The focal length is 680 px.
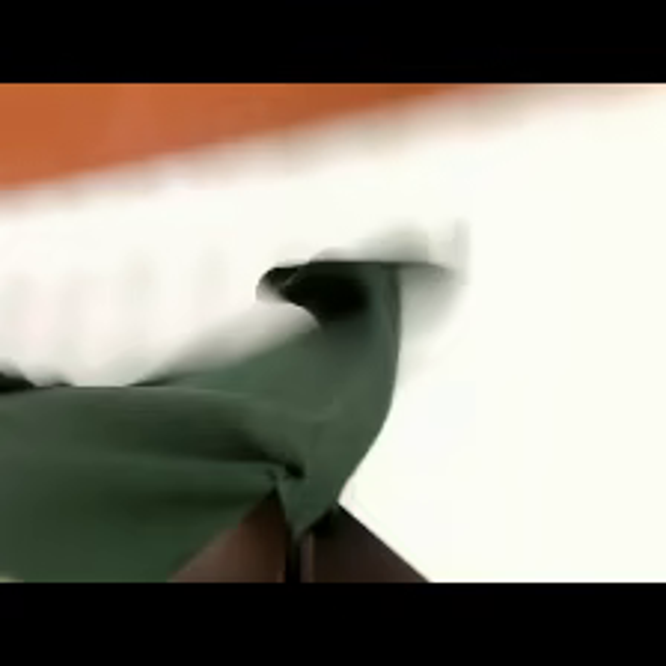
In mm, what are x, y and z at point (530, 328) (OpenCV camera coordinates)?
(174, -30, 491)

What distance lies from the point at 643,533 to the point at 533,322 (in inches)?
6.23

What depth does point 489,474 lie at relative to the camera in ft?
1.626

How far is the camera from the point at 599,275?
18.58 inches

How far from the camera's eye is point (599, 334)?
0.471 metres

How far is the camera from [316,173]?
1.878ft

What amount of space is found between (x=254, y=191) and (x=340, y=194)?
8.1 cm

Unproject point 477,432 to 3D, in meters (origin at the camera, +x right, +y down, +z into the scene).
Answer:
(0.138, 0.046, 0.501)

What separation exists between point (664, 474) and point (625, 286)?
0.417ft

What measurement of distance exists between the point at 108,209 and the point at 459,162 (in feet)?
1.086

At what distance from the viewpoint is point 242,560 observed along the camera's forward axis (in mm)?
140

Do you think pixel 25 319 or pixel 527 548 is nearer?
pixel 527 548

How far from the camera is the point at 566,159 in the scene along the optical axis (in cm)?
49.7

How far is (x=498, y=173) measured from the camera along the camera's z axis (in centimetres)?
51.3

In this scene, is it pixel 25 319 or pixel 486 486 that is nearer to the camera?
pixel 486 486

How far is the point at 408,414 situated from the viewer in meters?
0.522

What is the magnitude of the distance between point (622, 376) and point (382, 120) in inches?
11.16

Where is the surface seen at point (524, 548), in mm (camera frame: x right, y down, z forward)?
(166, 126, 480)

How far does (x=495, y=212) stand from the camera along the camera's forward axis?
508 mm

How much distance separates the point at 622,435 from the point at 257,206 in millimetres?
341
